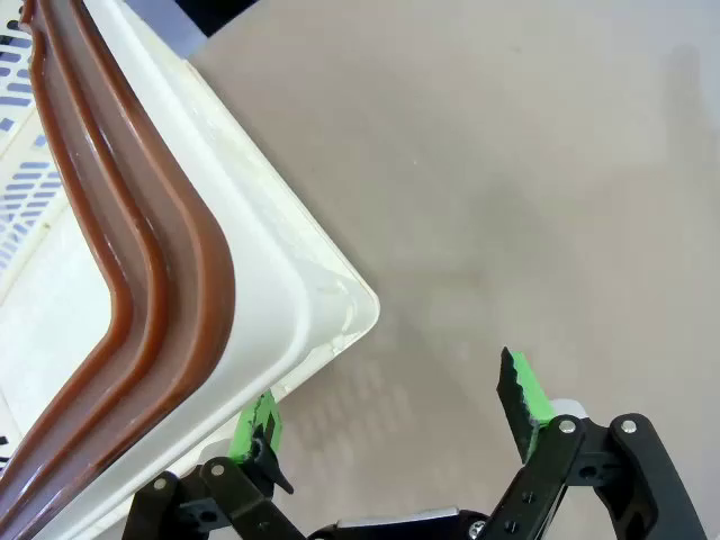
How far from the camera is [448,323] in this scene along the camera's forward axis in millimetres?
240

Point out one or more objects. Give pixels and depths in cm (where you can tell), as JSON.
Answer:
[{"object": "white basket", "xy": [287, 264]}, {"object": "table", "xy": [539, 169], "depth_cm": 23.8}]

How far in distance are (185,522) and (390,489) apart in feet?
0.59

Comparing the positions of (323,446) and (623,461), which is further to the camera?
(323,446)

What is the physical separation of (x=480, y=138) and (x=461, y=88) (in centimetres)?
3.9

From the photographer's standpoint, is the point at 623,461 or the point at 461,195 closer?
the point at 623,461

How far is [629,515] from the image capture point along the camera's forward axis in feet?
0.23

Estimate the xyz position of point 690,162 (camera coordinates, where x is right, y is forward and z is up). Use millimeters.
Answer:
(240, 220, 83)

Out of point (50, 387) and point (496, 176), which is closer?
point (496, 176)

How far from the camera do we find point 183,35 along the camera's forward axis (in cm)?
28.6

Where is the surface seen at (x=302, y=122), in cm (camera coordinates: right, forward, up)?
(-4.0, 26.4, 10.5)

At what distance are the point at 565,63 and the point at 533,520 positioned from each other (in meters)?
0.29

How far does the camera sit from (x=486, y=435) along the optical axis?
0.23m

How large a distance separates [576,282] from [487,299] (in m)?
0.06

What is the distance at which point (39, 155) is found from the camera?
22.8cm

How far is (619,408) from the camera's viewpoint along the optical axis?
218 mm

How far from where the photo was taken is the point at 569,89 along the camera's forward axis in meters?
0.24

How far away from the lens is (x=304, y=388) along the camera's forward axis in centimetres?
24.9
